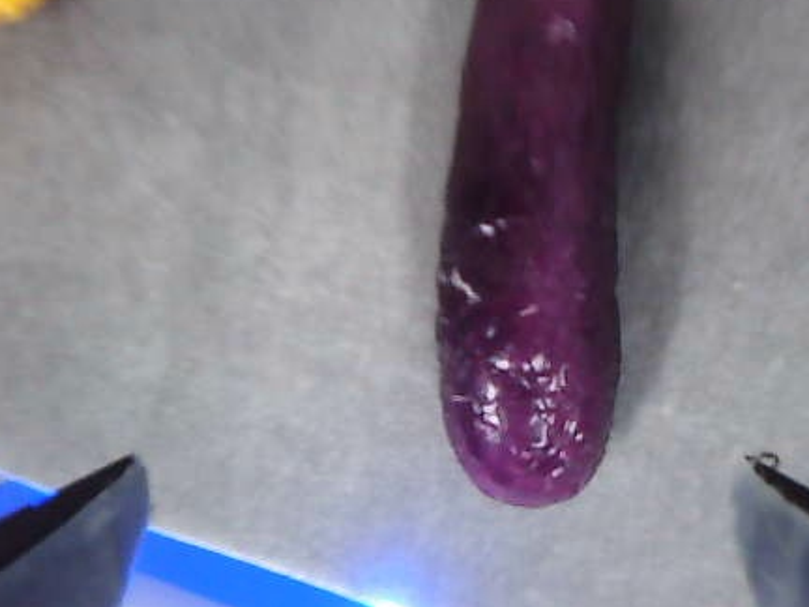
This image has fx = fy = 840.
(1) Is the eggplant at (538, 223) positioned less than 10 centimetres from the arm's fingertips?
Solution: Yes
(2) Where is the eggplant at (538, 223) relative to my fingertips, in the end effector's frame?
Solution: Right: 1.7 centimetres; up: 2.9 centimetres; forward: 5.7 centimetres
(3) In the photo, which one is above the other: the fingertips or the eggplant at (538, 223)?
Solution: The eggplant at (538, 223)
